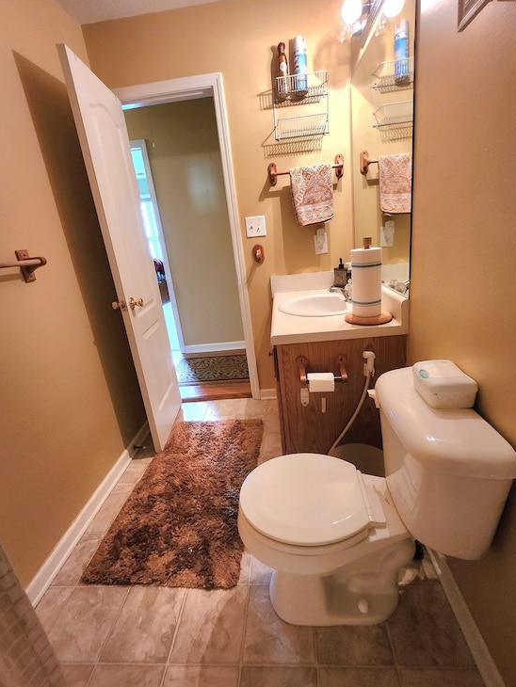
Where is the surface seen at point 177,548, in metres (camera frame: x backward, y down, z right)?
(-1.28, 0.83, -0.32)

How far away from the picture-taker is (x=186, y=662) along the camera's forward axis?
0.94 meters

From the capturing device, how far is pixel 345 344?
124cm

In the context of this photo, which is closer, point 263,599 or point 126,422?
point 263,599

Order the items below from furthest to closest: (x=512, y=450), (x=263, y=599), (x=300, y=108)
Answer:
(x=300, y=108), (x=263, y=599), (x=512, y=450)

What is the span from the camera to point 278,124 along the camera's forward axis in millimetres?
1729

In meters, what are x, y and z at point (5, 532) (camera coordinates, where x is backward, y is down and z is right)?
(-1.09, 0.64, -0.85)

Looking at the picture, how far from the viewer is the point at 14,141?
1.22 meters

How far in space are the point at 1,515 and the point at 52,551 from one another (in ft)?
1.05

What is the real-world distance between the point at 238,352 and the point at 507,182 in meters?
2.85

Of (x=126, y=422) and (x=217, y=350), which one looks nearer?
(x=126, y=422)

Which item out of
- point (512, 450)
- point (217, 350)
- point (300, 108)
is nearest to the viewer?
point (512, 450)

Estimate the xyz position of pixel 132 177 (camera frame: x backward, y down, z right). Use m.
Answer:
(-1.84, -1.01, -0.75)

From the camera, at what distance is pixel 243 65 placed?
5.45 feet

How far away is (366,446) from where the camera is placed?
4.55 ft

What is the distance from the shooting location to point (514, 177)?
56 centimetres

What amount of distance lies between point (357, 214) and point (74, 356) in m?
1.70

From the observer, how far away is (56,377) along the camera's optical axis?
1.36 metres

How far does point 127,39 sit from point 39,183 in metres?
1.09

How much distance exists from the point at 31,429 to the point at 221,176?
257cm

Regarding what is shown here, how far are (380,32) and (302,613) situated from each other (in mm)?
2125

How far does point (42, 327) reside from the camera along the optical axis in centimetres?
131

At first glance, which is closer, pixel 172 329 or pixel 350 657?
pixel 350 657
